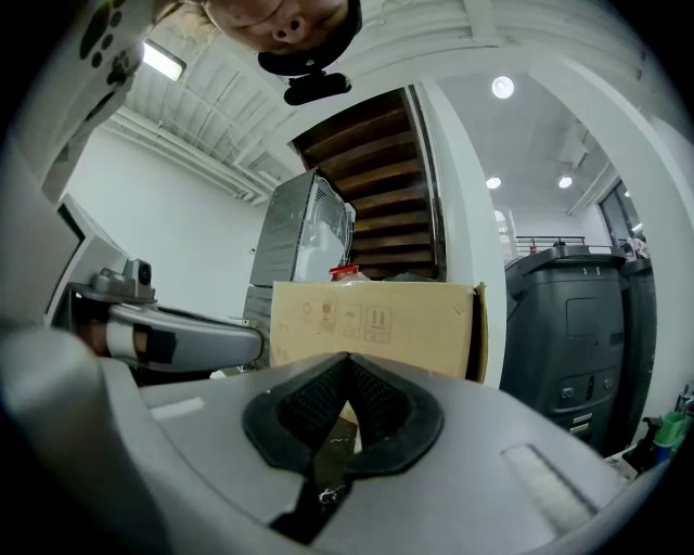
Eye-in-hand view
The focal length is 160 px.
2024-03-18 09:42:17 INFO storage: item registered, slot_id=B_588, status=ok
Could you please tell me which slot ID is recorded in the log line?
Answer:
The slot ID recorded in the log line is B_588.
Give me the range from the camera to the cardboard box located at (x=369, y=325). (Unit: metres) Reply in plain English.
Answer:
0.30 m, roughly.
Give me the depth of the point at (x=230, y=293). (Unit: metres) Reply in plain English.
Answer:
Somewhere near 2.15 m.
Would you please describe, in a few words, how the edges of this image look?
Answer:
Dark corners with strong fisheye distortion.
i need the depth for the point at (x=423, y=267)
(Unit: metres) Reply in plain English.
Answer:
About 2.14 m from the camera.
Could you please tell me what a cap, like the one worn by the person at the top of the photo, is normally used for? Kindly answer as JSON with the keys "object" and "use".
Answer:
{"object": "cap", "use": "covering the head and shading the eyes"}
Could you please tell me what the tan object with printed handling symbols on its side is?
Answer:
It is a cardboard box.
